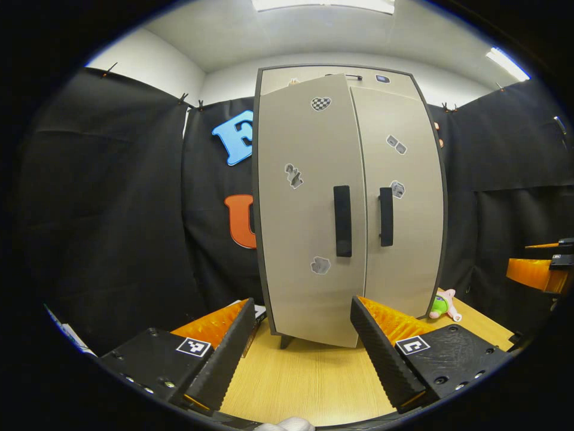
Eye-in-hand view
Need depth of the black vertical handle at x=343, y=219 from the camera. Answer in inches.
12.7 inches.
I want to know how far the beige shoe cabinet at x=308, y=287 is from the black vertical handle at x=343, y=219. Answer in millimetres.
182 millimetres.
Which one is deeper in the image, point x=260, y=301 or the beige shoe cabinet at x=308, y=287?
Point x=260, y=301.
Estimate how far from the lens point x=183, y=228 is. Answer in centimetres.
94.0 centimetres.
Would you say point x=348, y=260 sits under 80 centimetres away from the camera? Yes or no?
Yes.
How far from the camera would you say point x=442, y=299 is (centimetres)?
47.7 centimetres.
